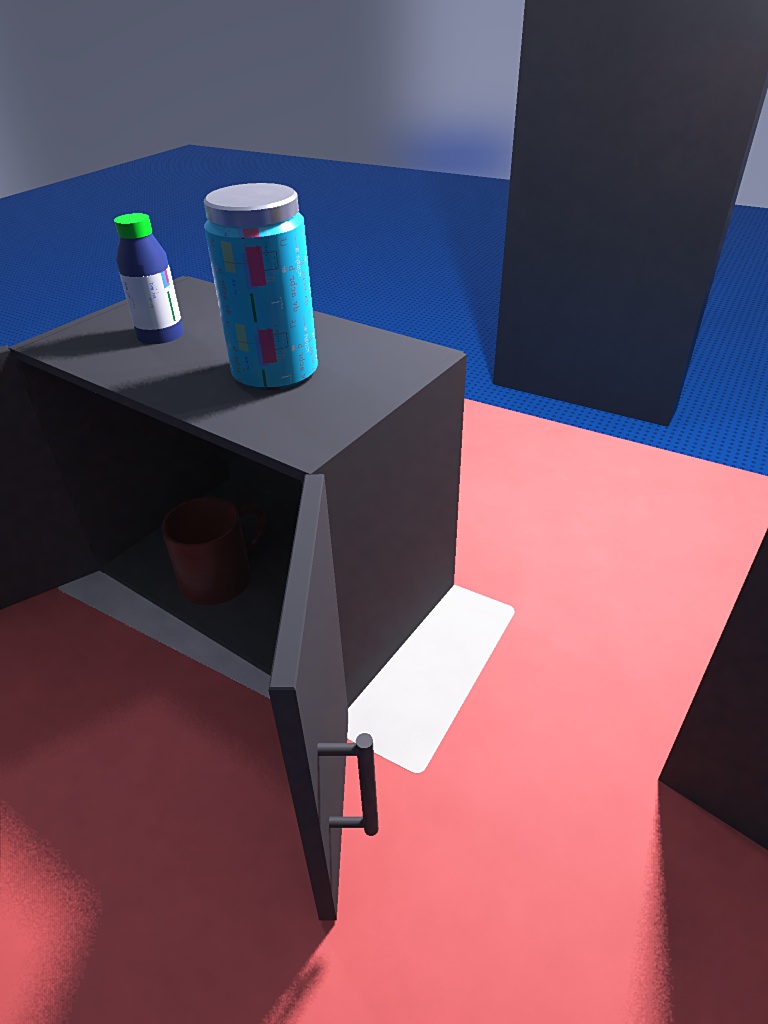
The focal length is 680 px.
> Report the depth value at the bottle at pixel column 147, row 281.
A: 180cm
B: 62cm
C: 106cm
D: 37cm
B
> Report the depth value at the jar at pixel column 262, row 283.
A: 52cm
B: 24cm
A
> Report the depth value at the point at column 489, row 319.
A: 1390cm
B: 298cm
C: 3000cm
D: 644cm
B
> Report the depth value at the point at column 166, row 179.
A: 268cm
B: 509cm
B
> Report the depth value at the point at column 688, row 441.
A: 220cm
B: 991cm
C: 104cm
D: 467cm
A
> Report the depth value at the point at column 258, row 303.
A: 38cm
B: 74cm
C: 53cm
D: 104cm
C
